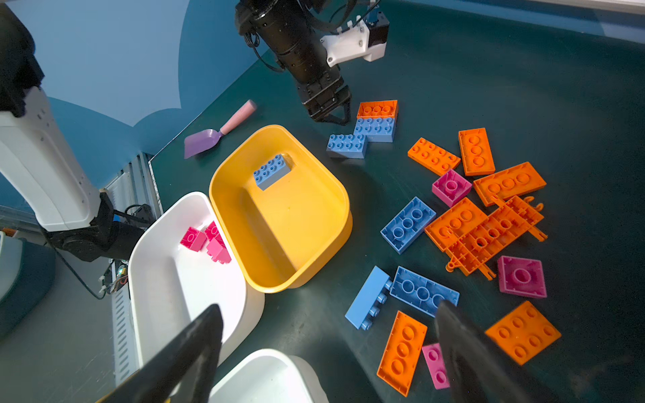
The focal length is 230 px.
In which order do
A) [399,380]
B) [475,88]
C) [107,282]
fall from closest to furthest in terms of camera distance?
[399,380] → [475,88] → [107,282]

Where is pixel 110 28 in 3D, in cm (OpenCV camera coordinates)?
(-46.3, -31.9, 48.9)

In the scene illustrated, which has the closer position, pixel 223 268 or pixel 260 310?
pixel 260 310

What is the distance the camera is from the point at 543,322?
0.212 meters

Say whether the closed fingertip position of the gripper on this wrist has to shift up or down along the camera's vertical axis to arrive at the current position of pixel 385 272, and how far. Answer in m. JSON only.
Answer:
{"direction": "down", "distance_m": 0.052}

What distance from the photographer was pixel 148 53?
1.789 ft

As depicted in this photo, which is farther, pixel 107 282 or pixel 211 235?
pixel 107 282

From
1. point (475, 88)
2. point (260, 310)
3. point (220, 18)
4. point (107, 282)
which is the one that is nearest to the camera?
point (260, 310)

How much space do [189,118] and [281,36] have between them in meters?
0.542

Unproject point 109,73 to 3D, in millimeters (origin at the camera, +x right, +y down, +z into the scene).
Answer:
(-503, -246, 528)

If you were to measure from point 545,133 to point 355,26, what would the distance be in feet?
0.910

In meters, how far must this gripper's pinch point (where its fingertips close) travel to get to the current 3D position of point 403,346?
0.201

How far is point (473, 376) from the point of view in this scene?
3.03 inches

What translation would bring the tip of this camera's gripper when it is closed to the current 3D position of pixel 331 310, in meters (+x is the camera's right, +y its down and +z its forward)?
(0.011, 0.099, 0.196)

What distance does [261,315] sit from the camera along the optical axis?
0.309 m

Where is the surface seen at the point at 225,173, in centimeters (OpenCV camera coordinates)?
(-17.4, -2.0, 40.1)

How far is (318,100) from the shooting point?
0.317 meters

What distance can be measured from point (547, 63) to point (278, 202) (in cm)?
45.4

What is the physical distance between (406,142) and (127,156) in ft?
2.456

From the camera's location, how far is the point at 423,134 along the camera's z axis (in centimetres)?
35.4

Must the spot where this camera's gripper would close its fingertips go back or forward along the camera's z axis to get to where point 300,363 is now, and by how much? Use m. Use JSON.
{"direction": "forward", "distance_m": 0.148}

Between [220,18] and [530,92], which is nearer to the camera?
[530,92]

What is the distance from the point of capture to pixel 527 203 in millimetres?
250

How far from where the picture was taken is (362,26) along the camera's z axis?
29.5 centimetres

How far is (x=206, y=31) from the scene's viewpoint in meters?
0.579

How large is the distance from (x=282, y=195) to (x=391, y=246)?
199 mm

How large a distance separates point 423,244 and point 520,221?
0.101 metres
